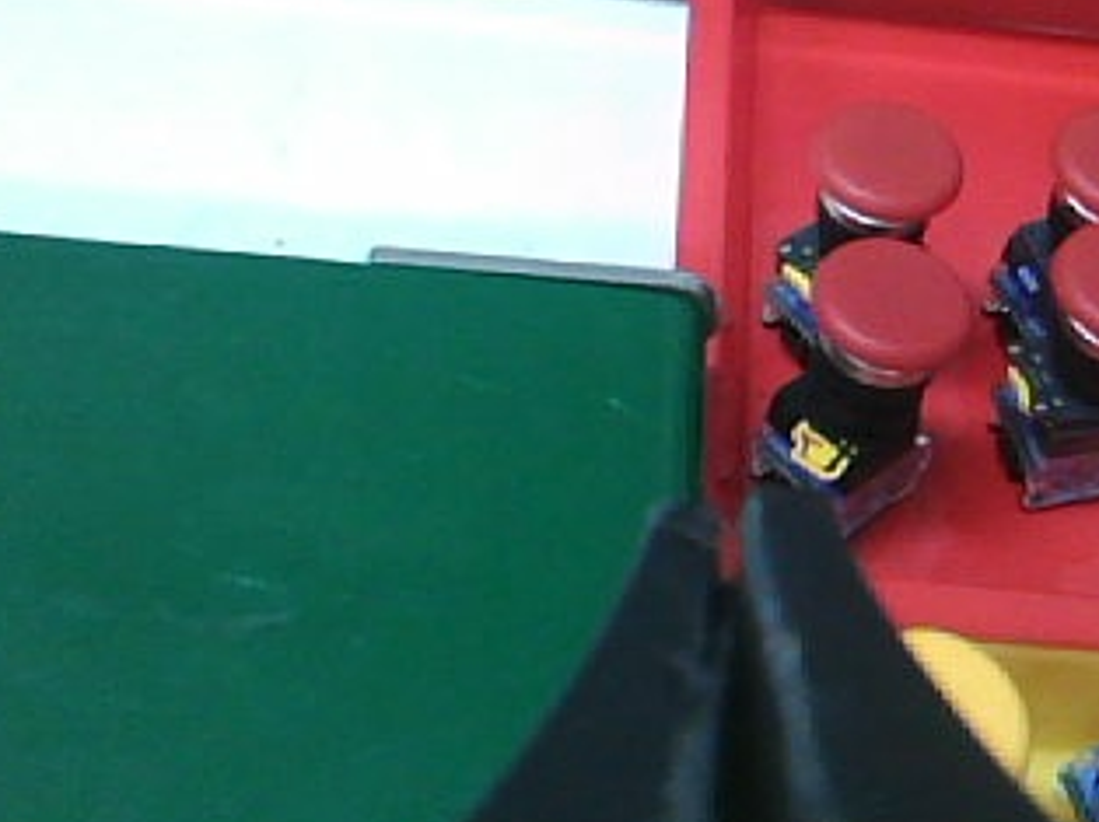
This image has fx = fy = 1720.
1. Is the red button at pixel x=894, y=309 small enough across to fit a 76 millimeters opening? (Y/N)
Y
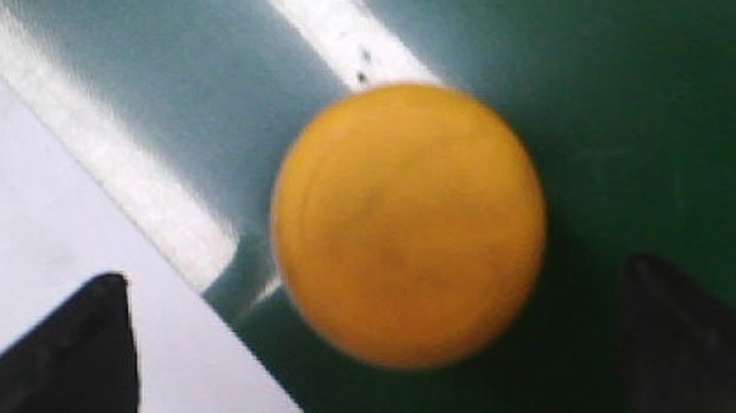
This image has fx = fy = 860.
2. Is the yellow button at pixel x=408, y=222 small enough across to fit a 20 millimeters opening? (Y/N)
N
